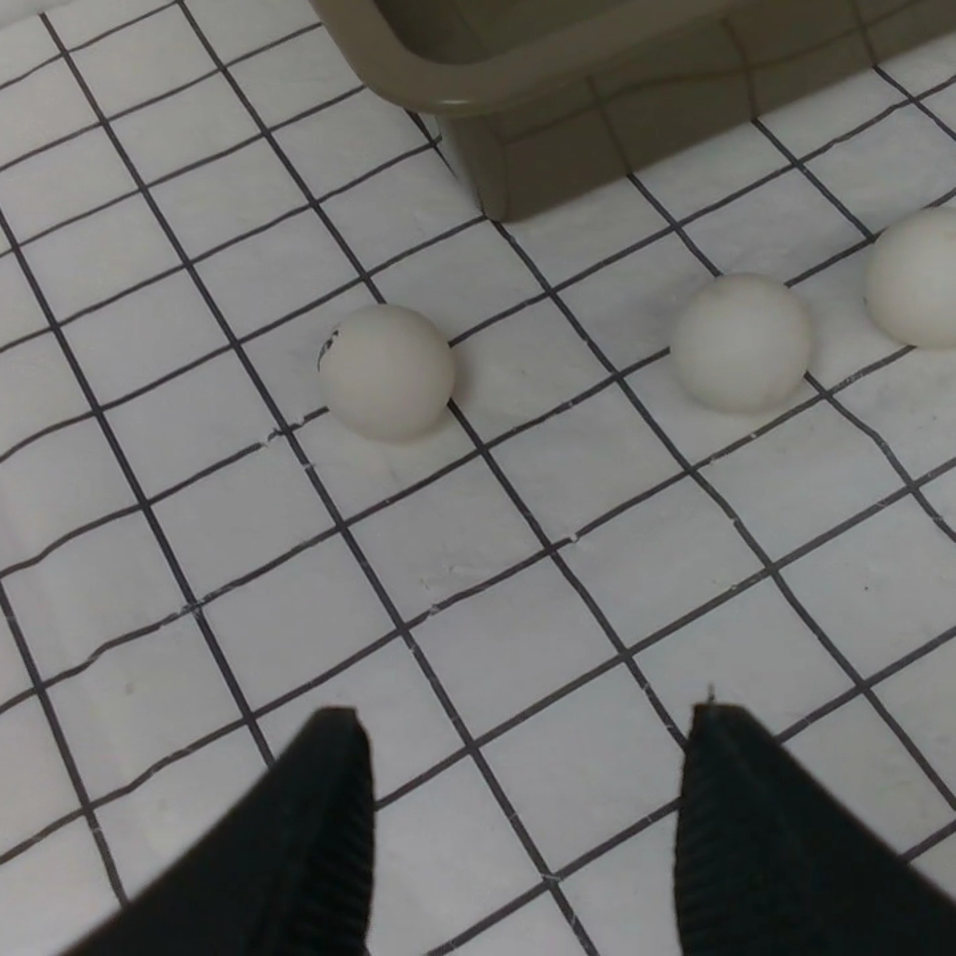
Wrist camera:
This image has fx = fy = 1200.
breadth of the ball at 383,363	39 mm
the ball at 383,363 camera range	336 mm
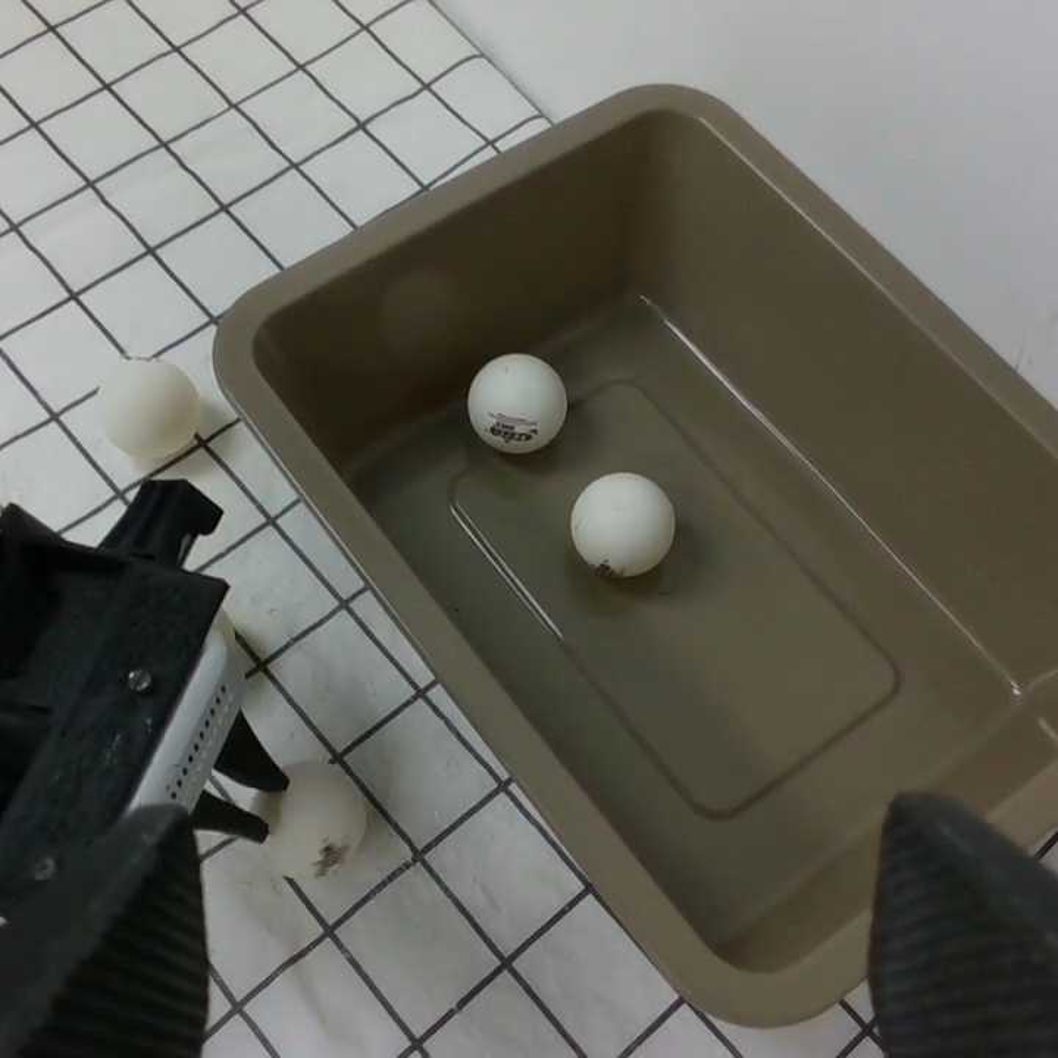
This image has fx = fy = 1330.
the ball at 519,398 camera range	529 mm
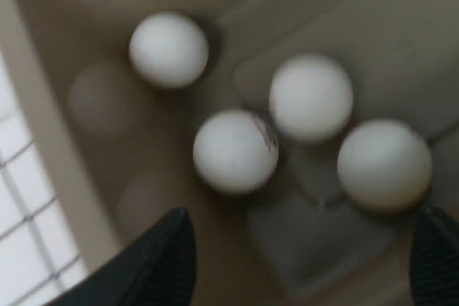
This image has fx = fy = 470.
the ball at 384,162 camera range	188 mm
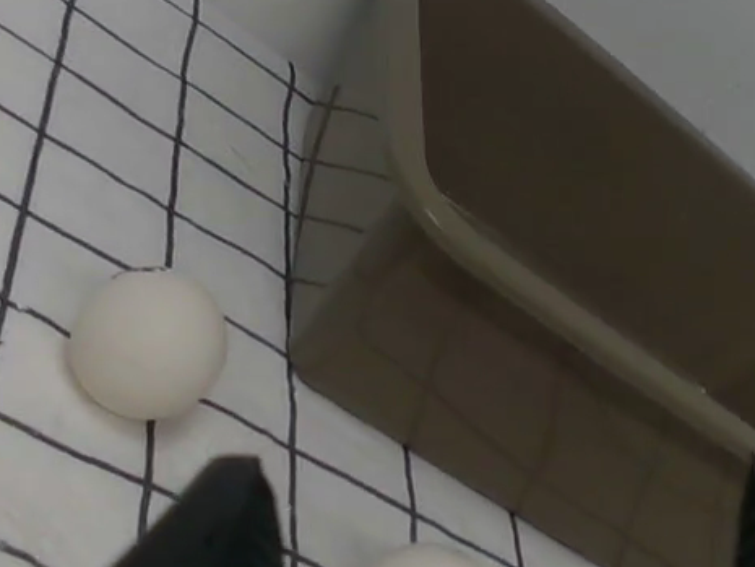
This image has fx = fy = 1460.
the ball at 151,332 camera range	370 mm
